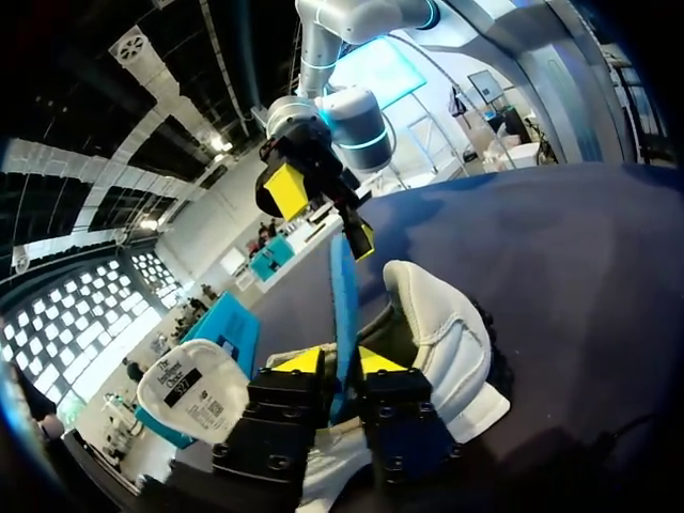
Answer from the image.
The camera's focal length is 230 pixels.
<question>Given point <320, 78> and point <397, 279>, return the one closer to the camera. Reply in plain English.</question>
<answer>Of point <320, 78> and point <397, 279>, the one in front from the camera's view is point <397, 279>.</answer>
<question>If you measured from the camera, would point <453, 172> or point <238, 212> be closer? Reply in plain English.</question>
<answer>In the comparison between point <453, 172> and point <238, 212>, the closer to the camera is point <453, 172>.</answer>
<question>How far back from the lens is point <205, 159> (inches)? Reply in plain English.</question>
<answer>Point <205, 159> is at a depth of 236.9 in.</answer>
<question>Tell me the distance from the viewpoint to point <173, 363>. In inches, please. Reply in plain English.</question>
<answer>By my estimate, point <173, 363> is 4.2 in from the camera.</answer>
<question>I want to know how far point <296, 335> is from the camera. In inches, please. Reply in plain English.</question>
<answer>Looking through the camera, point <296, 335> is about 16.4 in away.</answer>
